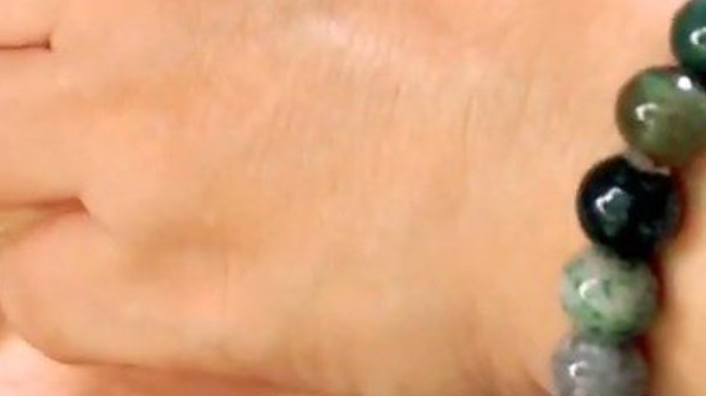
So is the black bead at x=629, y=209 further from the camera than 20 cm, would you say? (yes/no) yes
How far is the spot at pixel x=669, y=277 from where the picture was taken, in cm? 30.5 cm
The black bead at x=629, y=209 is how far from the spot at pixel x=640, y=41, in cm? 2.2 cm
What distance separates the spot at pixel x=342, y=48 from the camera, in cm? 33.1 cm
I'd like to know the distance between the spot at pixel x=669, y=277 and the spot at pixel x=513, y=9. Answer in cm. 3.9 cm
How far does the camera sit from the spot at pixel x=513, y=9, in cm? 32.2 cm
